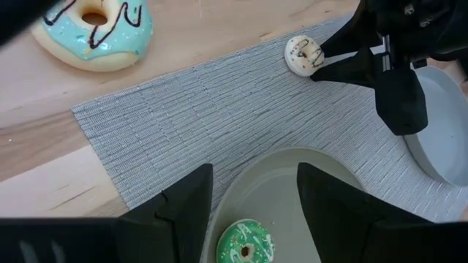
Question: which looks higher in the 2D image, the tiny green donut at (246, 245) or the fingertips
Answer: the fingertips

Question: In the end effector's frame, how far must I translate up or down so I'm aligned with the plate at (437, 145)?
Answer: down 3.6 inches

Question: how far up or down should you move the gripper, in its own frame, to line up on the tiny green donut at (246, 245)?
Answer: down 3.6 inches

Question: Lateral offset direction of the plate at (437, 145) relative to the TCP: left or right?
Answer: right

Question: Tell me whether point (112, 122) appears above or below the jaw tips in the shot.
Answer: above

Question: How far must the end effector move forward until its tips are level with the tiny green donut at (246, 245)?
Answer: 1.9 inches

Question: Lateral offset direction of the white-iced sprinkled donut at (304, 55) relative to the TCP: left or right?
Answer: right

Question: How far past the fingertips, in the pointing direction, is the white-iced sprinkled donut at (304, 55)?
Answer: 7.5 inches

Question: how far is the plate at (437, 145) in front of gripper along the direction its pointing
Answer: 10.1 inches

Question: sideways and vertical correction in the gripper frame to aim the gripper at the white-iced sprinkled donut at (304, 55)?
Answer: right 2.7 inches, up 1.9 inches

